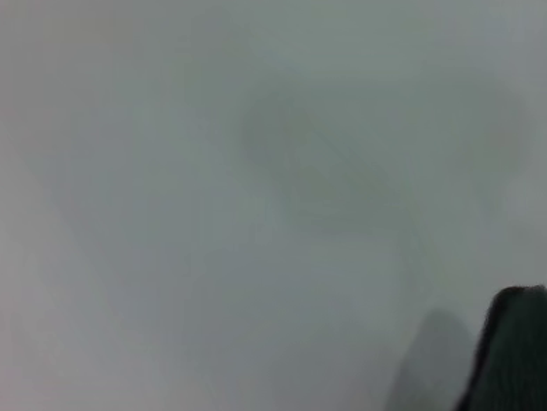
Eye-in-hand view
Q: From the camera, how far is the table @ (74, 49)? Measure in cm. Round it. Return JSON.
A: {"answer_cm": 27}
Q: Depth estimate for the spot at (134, 292), please. Measure in cm. Round it. Return JSON.
A: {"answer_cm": 24}
Q: Which sits further from the lens, the spot at (436, 74) or the spot at (310, 347)? Return JSON.
A: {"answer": "spot at (436, 74)"}
Q: How far does the camera sit from the spot at (207, 369)? Measure in cm. Round it. Return JSON.
A: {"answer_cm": 23}
